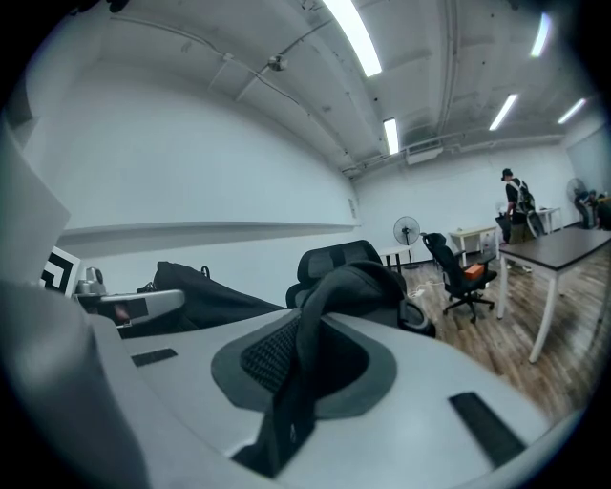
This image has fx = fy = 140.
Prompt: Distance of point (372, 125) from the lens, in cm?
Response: Approx. 216.2 cm.

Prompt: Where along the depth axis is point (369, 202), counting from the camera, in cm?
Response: Approx. 381.0 cm.

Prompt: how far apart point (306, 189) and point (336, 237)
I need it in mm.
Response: Approx. 1148 mm.

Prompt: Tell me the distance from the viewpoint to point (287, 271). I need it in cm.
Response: Approx. 161.7 cm.

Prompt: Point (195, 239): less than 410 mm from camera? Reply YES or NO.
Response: NO.

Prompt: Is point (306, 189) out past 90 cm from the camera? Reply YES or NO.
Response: YES.

